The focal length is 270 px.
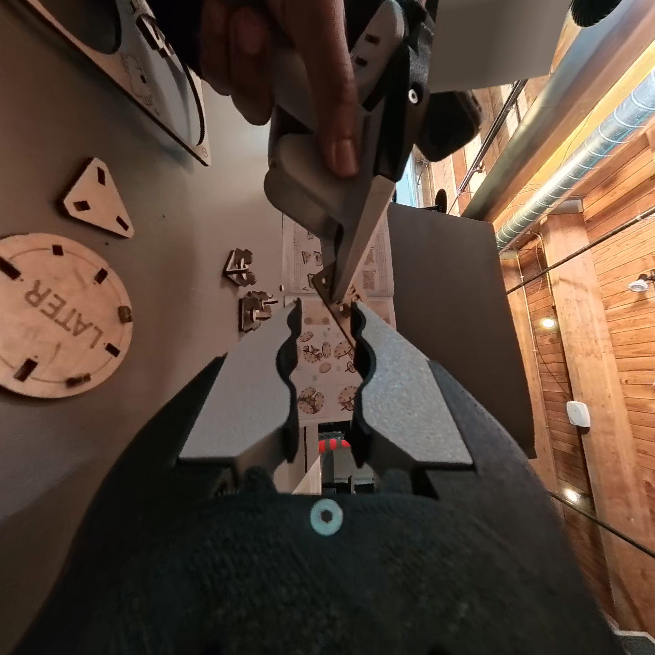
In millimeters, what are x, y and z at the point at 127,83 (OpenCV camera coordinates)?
(-84, -102, 115)

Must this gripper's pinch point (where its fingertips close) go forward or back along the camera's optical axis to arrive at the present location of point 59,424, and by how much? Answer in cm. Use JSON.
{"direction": "back", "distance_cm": 6.3}

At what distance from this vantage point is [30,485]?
0.081 m

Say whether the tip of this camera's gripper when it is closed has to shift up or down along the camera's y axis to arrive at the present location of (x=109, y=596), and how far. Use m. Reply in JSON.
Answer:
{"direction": "down", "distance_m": 0.055}

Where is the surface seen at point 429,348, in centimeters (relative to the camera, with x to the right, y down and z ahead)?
(17.0, 3.6, 45.8)

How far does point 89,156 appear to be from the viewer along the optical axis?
10.5 cm

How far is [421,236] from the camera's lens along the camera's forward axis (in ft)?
1.661

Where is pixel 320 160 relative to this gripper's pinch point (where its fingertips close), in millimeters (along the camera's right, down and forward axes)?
(-4, -65, -22)

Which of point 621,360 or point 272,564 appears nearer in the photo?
point 272,564

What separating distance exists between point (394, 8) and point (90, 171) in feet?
0.514

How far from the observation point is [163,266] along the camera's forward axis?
14.4cm

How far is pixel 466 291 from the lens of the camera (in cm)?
51.1

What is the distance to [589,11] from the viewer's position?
1.181 metres

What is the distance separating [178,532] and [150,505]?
0.040 feet

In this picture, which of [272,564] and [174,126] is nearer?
[272,564]

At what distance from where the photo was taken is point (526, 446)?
0.479 meters

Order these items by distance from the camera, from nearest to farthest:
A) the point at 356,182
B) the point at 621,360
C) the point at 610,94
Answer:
the point at 356,182, the point at 610,94, the point at 621,360

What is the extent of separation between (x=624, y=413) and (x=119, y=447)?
13.491 feet

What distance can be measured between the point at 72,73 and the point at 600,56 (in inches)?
132.61

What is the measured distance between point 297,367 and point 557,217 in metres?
4.134

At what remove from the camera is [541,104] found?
8.131 ft

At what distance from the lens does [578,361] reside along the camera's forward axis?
9.717ft

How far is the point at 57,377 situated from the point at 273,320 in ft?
0.235

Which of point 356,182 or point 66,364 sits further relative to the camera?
point 356,182

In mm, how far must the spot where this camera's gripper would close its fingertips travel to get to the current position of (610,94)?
3461

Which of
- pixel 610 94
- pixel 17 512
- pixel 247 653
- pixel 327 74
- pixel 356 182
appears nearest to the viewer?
pixel 247 653

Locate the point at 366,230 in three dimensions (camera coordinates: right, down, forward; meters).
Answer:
(0.019, -0.049, 0.138)
